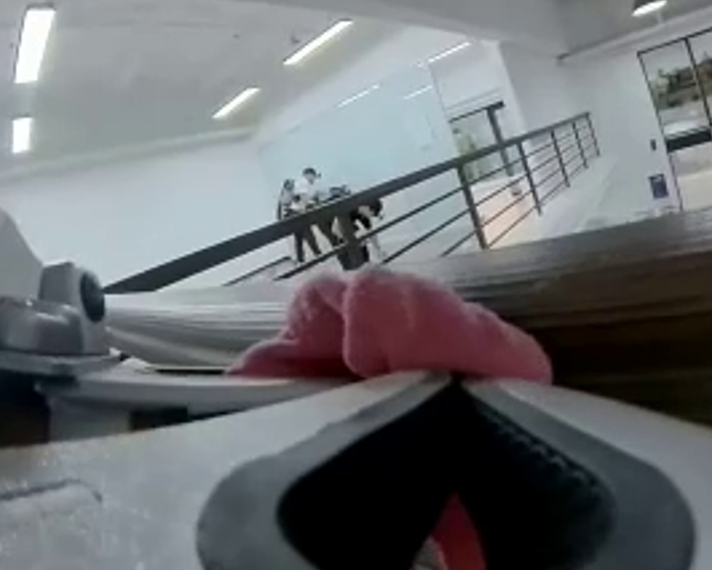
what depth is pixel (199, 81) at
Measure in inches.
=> Approximately 243.5 in.
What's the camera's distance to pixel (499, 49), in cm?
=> Approximately 384.4 cm.
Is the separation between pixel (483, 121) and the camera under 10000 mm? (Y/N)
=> Y.
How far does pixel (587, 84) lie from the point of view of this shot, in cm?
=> Approximately 568.8 cm.
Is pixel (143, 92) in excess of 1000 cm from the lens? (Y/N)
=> N.
